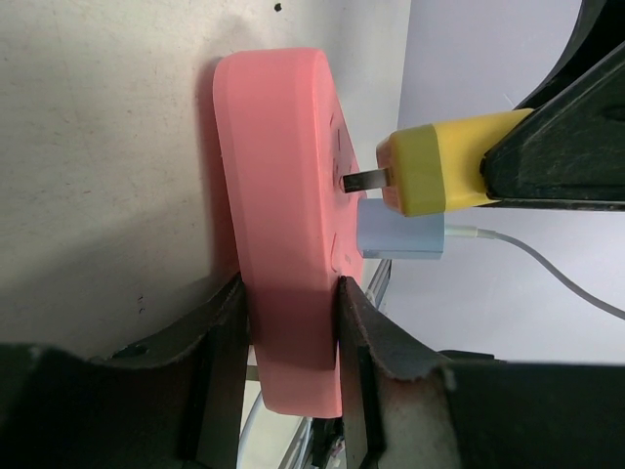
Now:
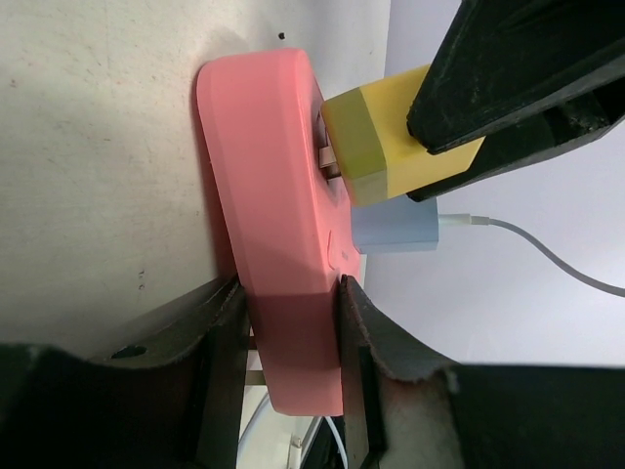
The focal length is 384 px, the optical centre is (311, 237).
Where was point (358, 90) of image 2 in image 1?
moved
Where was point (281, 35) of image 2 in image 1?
[278, 6]
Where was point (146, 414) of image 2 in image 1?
on the gripper
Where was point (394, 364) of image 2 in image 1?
on the gripper
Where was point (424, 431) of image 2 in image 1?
on the gripper
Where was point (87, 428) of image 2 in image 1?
on the gripper
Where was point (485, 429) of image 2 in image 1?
on the gripper
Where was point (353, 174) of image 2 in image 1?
moved
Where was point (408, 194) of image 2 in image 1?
moved
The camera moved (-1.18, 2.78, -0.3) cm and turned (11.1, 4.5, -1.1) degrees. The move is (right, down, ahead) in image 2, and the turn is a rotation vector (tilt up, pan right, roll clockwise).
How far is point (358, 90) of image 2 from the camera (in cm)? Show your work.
Same point in image 1: it moved, so can't triangulate
Depth by eye ≈ 11.4 cm
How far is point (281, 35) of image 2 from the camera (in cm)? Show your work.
Same point in image 1: (278, 6)
Lens distortion: small
Corrected for the turn = (278, 6) rotated by (-11.1, -4.5, 1.1) degrees = (255, 95)
Disparity in y = 95 − 35 = 60 px
Pixels from centre = 95 − 237 = -142 px
Depth = (focal length × move down − pixels from centre × move ahead) ÷ disparity = (384 × 2.78 − (-142) × (-0.3)) ÷ 60 = (1067.52 − 42.6) ÷ 60 = 1024.92 ÷ 60 = 17.1 cm
